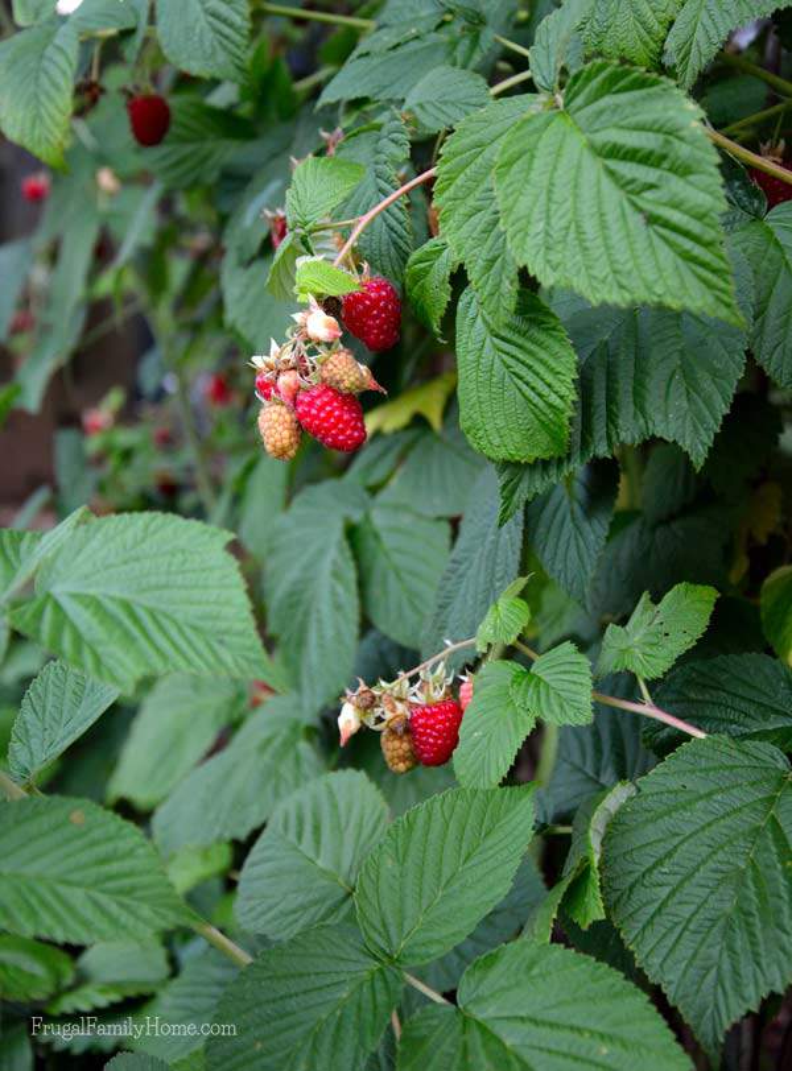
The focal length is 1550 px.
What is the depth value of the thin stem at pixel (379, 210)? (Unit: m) 0.468
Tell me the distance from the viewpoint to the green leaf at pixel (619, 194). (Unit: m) 0.410
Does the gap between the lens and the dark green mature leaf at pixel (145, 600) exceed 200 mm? yes
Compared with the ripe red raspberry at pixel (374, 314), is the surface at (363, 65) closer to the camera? no
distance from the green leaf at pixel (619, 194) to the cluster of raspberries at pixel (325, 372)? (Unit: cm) 10.3
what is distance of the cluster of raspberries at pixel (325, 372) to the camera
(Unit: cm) 46.0
